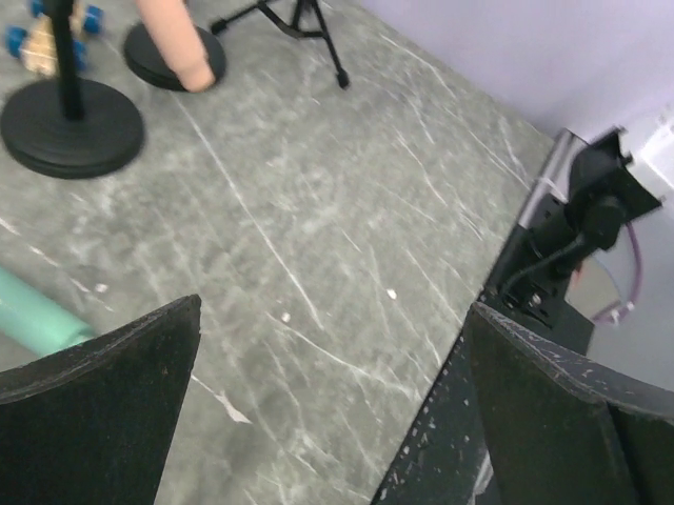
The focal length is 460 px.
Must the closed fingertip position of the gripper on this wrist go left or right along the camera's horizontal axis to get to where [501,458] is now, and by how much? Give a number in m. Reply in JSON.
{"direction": "right", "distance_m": 0.043}

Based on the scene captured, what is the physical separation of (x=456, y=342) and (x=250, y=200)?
0.238m

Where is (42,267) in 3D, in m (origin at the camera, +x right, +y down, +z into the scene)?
(-0.219, 0.011, 0.342)

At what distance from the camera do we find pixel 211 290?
374mm

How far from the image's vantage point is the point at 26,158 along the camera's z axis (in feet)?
1.234

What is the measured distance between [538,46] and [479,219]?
0.318 metres

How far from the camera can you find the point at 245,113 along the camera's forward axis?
501 mm

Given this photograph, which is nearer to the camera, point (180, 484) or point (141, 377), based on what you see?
point (141, 377)

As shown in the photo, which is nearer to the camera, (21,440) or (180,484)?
(21,440)

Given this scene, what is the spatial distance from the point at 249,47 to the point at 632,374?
57.7cm

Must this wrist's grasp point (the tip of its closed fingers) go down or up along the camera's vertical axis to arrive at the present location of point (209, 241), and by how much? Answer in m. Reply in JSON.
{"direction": "up", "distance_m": 0.028}

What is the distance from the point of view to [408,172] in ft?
1.749

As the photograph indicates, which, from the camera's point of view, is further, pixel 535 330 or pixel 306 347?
pixel 535 330

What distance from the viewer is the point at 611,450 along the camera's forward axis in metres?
0.065

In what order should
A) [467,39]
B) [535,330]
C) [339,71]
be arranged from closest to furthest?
[535,330] → [339,71] → [467,39]

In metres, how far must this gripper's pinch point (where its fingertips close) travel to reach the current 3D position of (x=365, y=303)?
0.268

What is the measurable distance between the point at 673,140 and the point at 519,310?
0.203 metres

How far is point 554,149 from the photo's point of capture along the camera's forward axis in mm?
665

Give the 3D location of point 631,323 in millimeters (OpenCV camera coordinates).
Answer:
(337, 81, 507)

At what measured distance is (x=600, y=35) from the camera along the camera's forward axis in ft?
1.984

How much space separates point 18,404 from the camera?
0.069m

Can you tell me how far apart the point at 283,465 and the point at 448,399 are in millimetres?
150

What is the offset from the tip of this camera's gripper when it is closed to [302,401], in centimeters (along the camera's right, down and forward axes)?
(-2.4, 9.6, 19.8)

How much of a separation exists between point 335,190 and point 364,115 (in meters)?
0.142

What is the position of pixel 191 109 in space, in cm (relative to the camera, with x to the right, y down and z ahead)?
(-15.2, -14.9, 47.8)

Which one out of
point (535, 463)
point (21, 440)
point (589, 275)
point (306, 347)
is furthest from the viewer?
point (589, 275)

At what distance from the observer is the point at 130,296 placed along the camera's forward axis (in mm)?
351
